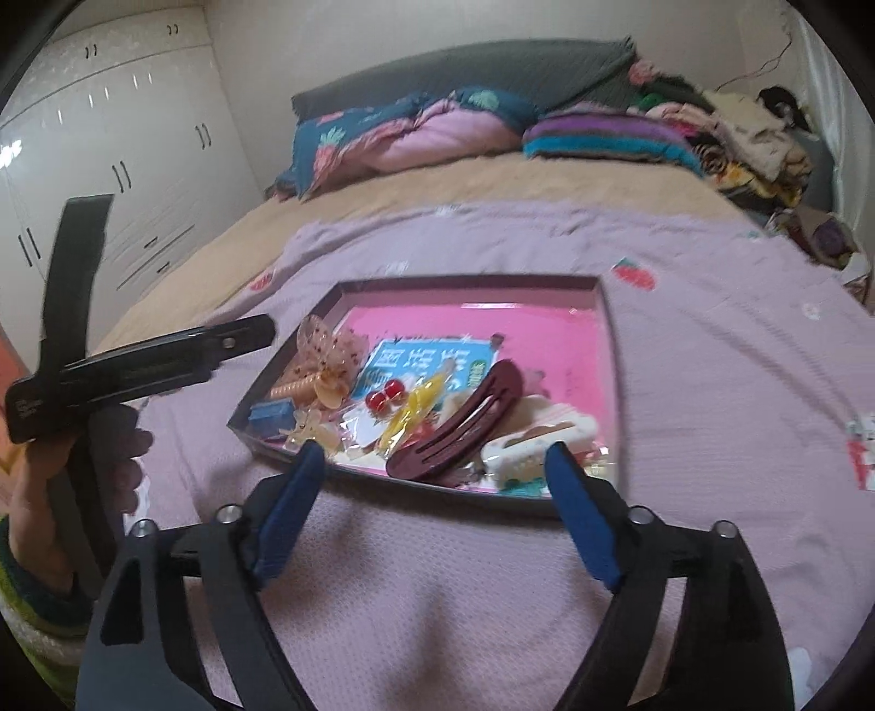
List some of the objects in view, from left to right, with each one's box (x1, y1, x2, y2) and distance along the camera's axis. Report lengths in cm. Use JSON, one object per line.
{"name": "pink shallow box", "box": [228, 275, 625, 512], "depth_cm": 30.5}
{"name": "blue plastic block", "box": [248, 399, 296, 439], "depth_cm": 25.6}
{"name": "yellow wrapped candy", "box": [376, 359, 456, 458], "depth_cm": 22.7}

